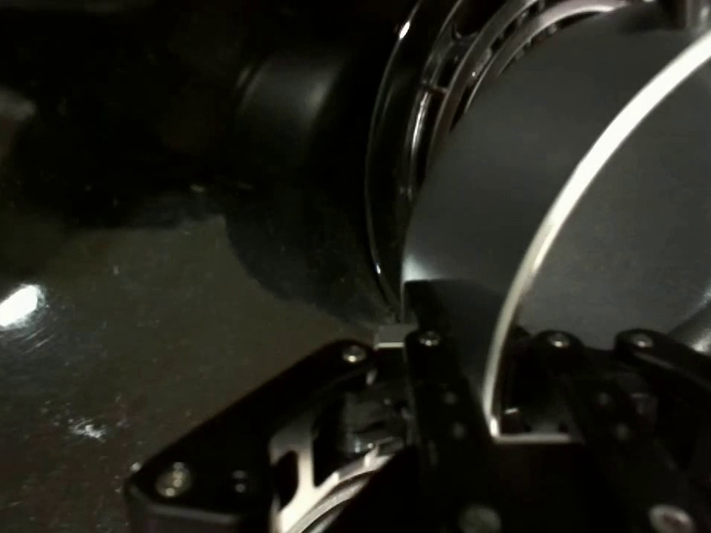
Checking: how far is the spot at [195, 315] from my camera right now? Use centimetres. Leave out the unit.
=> 20.8
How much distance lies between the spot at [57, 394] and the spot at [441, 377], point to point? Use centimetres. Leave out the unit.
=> 15.1
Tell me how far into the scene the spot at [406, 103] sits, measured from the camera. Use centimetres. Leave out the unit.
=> 21.6
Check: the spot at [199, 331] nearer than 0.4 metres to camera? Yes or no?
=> Yes
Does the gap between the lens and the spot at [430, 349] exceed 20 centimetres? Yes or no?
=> No
